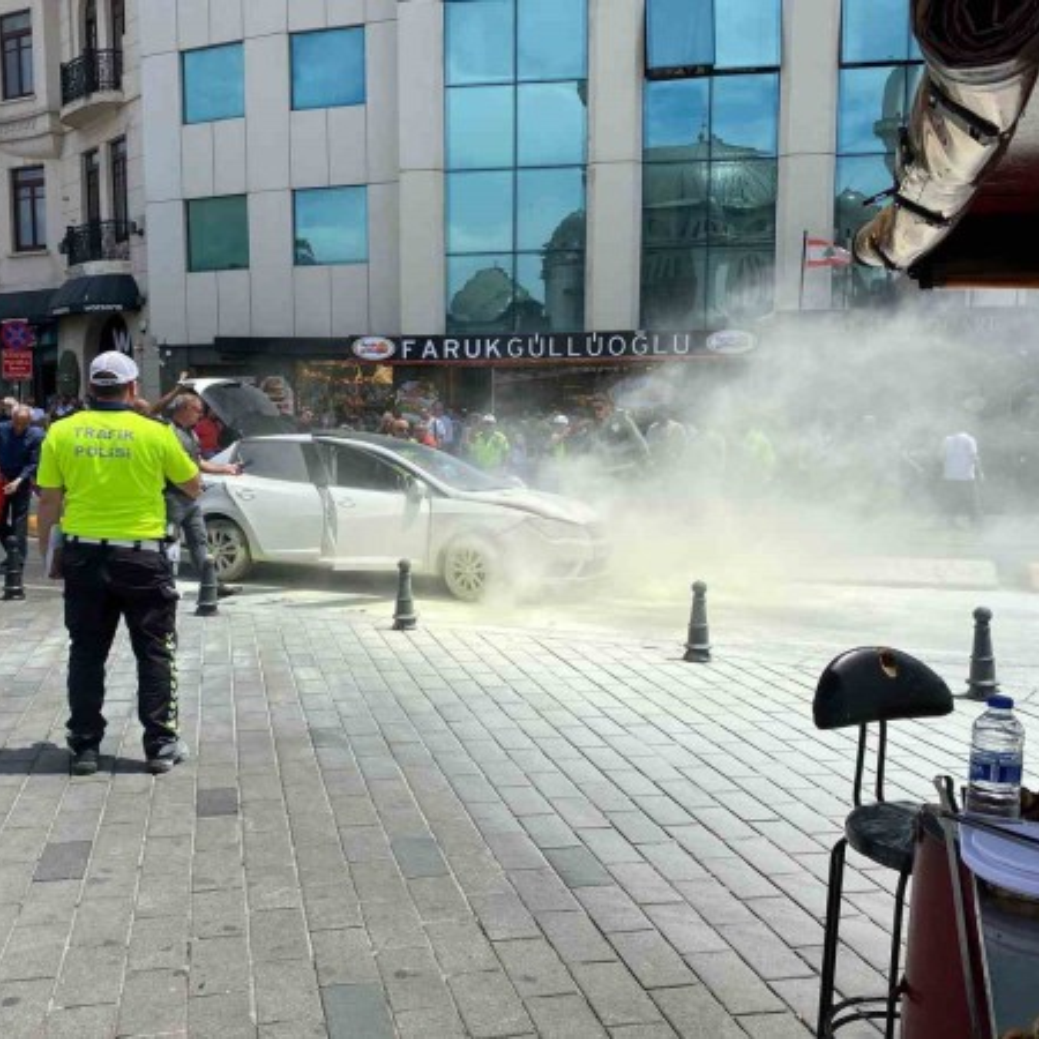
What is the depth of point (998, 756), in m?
2.514
